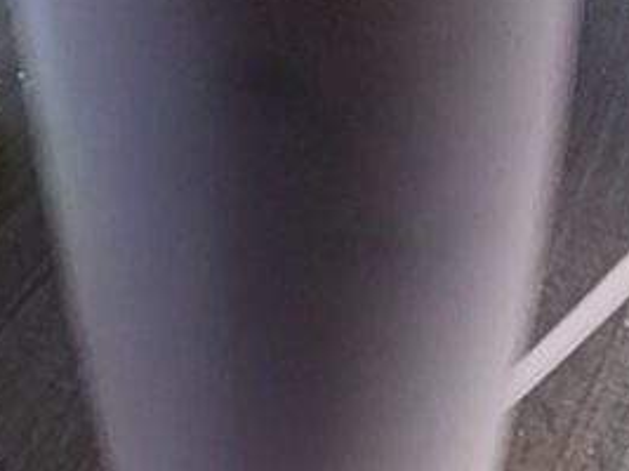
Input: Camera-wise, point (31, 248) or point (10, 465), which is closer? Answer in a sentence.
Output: In the comparison between point (31, 248) and point (10, 465), the closer to the camera is point (10, 465).
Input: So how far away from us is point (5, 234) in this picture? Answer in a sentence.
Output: The depth at point (5, 234) is 10.6 in.
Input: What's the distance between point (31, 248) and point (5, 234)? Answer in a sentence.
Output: The Euclidean distance from point (31, 248) to point (5, 234) measures 0.6 in.
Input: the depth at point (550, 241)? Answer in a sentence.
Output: From where the picture was taken, point (550, 241) is about 9.5 in away.
